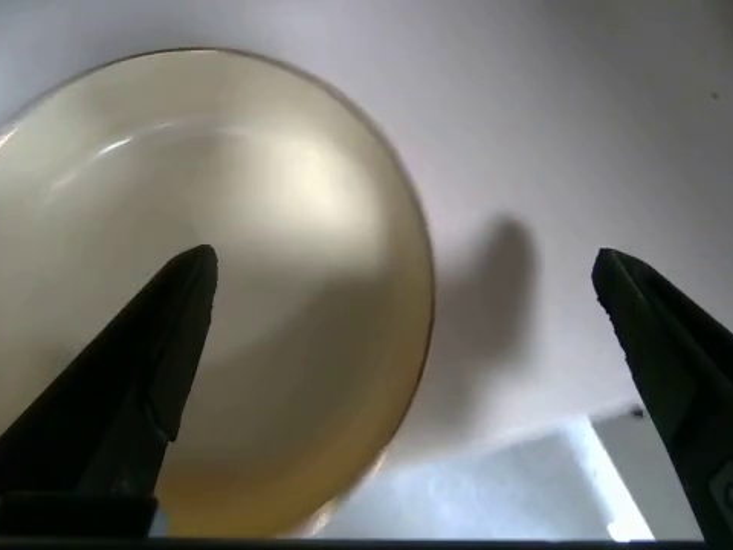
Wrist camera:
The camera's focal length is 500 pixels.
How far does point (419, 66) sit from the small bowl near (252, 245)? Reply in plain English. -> Roughly 100 mm in a straight line.
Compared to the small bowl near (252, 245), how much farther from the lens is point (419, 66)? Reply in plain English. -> 35 mm behind.
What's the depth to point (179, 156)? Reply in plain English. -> About 164 mm.
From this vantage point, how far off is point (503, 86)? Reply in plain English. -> It's 193 mm away.
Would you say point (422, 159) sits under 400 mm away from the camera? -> Yep.
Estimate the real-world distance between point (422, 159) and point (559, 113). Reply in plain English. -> Close to 55 mm.
